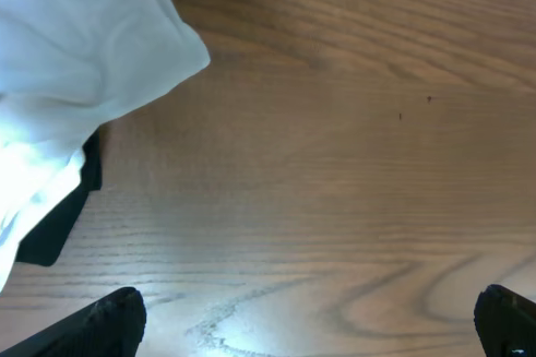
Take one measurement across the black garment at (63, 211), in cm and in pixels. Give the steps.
Physical size ≈ 7.8 cm
Opposite edges: (30, 263), (100, 156)
Apparent size = √((100 - 30)² + (263 - 156)²) = 128 px
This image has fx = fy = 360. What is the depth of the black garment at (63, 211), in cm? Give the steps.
Distance from the camera = focal length · physical size / apparent size = 360 · 7.8 / 128 = 21.9 cm
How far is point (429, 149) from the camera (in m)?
0.35
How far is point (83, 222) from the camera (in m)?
0.25
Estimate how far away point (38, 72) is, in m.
0.12
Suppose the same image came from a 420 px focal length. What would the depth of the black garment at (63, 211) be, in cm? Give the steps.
Distance from the camera = focal length · physical size / apparent size = 420 · 7.8 / 128 = 25.6 cm
